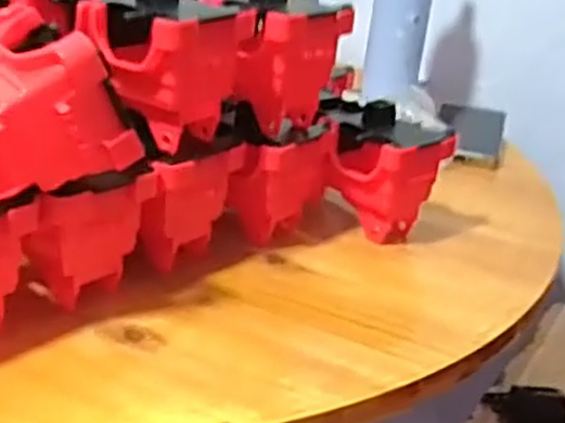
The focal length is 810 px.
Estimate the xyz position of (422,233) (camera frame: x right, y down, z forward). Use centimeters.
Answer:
(11.6, 1.8, 66.9)

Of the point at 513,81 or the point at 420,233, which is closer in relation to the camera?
the point at 420,233

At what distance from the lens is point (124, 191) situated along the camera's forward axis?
0.481 metres

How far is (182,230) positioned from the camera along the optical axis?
0.554 meters

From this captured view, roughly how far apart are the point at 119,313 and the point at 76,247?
0.057 m

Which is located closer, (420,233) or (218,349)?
(218,349)

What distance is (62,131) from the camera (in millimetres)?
414

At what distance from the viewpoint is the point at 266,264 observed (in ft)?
1.927

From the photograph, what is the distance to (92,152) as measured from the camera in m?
0.431

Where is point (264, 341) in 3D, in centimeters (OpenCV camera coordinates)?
(-1.2, 8.1, 50.3)

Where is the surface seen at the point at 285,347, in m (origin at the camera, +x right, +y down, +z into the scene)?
(0.002, 0.085, 0.500)

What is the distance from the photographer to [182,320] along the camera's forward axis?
510 millimetres

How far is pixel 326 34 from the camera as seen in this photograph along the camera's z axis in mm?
551

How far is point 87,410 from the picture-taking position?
422 millimetres

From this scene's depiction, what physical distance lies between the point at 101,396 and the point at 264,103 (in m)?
0.232

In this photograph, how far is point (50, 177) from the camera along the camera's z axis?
42.8 centimetres

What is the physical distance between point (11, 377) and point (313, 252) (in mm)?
255

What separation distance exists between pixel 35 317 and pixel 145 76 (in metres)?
0.163

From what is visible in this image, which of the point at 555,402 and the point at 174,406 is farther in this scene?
the point at 555,402

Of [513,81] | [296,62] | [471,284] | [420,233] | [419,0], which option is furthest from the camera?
[513,81]

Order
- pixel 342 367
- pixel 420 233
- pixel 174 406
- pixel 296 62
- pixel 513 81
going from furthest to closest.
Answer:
pixel 513 81 > pixel 420 233 > pixel 296 62 > pixel 342 367 > pixel 174 406

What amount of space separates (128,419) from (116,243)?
0.397 feet

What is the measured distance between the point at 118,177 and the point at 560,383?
51.5 centimetres
